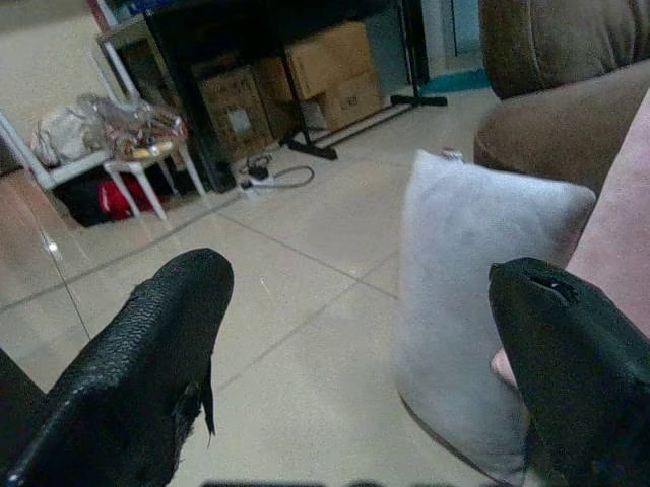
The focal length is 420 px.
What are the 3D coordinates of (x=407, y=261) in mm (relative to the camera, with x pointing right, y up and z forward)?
(110, -25, 594)

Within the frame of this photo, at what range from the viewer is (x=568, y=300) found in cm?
7.4

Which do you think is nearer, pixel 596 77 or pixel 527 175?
pixel 527 175

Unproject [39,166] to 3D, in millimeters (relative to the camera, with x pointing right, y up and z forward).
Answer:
(-1151, 303, 1618)

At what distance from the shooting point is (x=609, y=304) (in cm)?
7.1

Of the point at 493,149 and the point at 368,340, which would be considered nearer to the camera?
the point at 493,149

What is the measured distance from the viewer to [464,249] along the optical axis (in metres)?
0.48

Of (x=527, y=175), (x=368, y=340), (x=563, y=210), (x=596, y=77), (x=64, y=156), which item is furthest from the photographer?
(x=64, y=156)

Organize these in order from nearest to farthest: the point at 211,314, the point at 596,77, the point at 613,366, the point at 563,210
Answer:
the point at 613,366
the point at 211,314
the point at 563,210
the point at 596,77

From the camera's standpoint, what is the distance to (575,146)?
467 millimetres

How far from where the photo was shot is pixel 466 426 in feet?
1.82

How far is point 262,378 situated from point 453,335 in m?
0.46

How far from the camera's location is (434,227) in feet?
1.72

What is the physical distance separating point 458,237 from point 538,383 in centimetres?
41.8

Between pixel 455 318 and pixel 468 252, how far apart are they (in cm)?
9.2

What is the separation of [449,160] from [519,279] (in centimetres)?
49.2

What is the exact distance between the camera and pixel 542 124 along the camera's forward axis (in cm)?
52.8

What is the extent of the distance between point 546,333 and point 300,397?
75.4 centimetres

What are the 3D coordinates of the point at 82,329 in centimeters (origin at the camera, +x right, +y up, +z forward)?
(-68.9, -23.7, 114.1)

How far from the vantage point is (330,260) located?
110.5cm

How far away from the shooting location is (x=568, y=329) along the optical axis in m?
0.07

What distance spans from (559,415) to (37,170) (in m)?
1.97

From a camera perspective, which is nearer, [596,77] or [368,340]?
[596,77]
